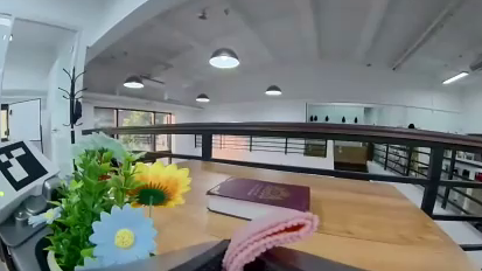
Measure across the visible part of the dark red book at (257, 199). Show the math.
Real size ≈ 22.1 cm
Opposite edges: (207, 193), (308, 206)
Apparent size = √((308 − 207)² + (206 − 193)²) = 102 px
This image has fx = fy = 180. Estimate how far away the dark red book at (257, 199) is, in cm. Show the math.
Depth = focal length × real size ÷ apparent size = 180 × 22.1 ÷ 102 = 39.0 cm
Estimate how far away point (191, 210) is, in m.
0.398
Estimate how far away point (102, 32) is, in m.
1.597
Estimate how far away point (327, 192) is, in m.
0.545
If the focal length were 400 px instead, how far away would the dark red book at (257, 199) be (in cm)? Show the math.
Depth = focal length × real size ÷ apparent size = 400 × 22.1 ÷ 102 = 86.7 cm
